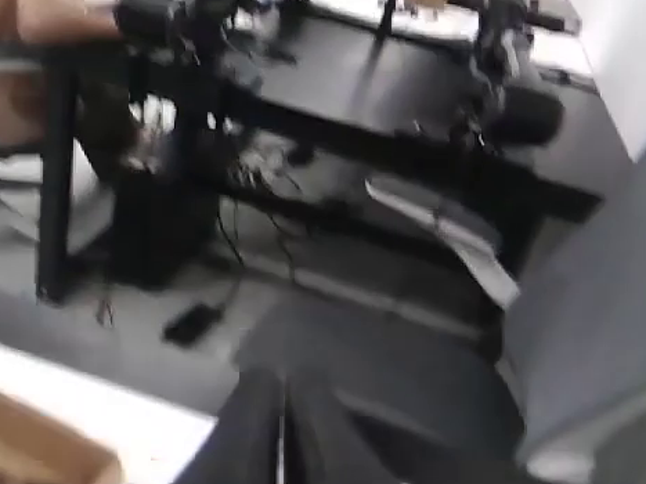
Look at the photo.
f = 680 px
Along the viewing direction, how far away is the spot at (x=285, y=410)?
approximately 104 millimeters

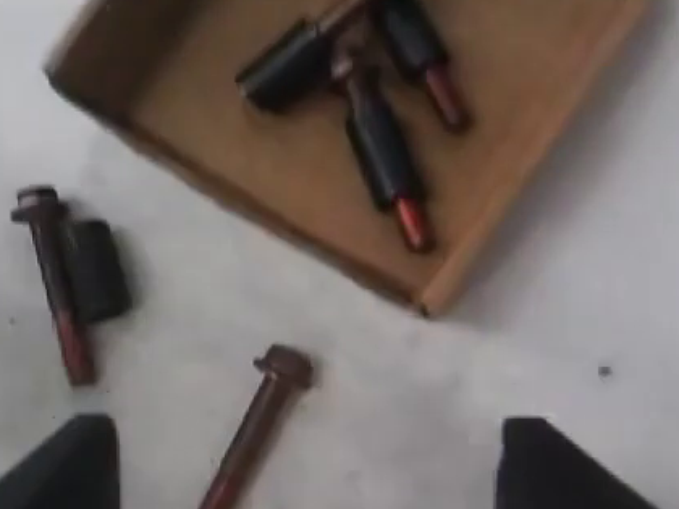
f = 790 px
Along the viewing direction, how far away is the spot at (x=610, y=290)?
approximately 253 millimeters

